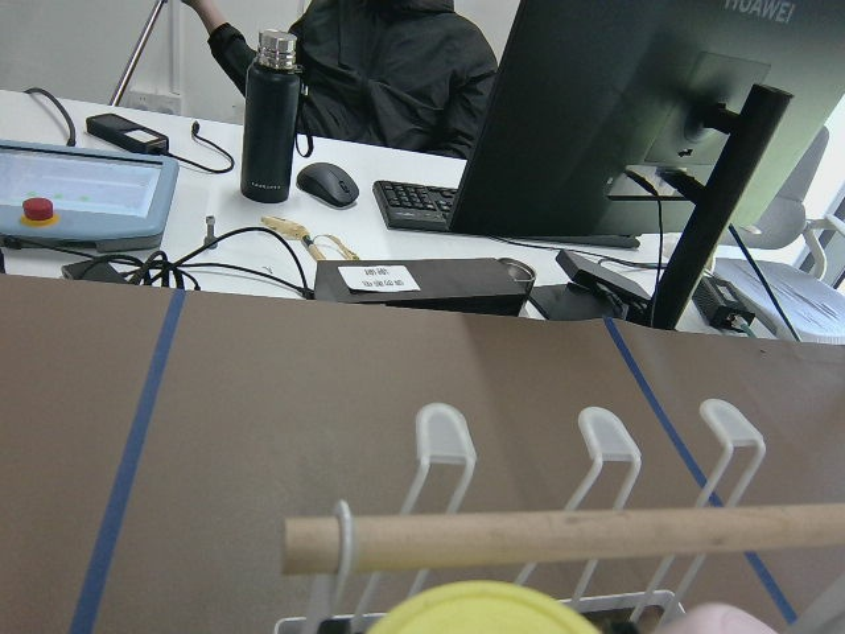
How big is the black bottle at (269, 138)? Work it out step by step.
True span ~ 22.8 cm
Endpoints: (266, 201), (276, 30)
Span in pixels = sqrt((276 - 266)**2 + (201 - 30)**2) = 171 px
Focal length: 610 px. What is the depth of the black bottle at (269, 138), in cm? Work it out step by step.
Distance = focal length * true span / span in pixels = 610 * 22.8 / 171 = 81.3 cm
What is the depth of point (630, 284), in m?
0.839
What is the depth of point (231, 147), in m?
1.022
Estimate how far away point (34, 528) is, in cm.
31.6
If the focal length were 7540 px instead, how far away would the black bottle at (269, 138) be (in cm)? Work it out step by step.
Distance = focal length * true span / span in pixels = 7540 * 22.8 / 171 = 1005.3 cm
